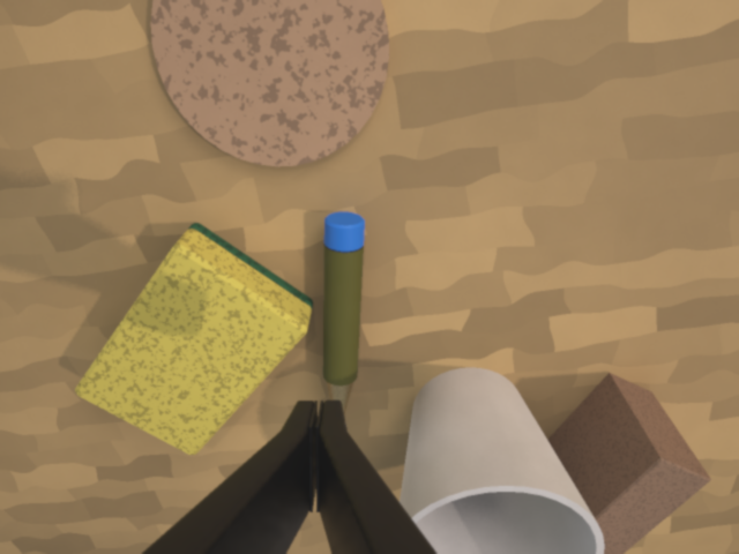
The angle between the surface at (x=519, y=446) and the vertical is 9°.
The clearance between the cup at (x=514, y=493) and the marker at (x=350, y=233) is 3.3 cm.
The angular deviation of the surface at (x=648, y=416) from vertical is 0°.
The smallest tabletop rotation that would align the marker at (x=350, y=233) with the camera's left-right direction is 87°.
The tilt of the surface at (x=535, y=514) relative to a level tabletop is 81°.
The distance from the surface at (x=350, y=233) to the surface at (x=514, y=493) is 15.8 cm.
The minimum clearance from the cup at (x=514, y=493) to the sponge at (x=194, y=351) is 7.1 cm.
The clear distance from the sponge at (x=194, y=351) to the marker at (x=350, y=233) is 0.6 cm.
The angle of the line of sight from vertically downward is 28°.
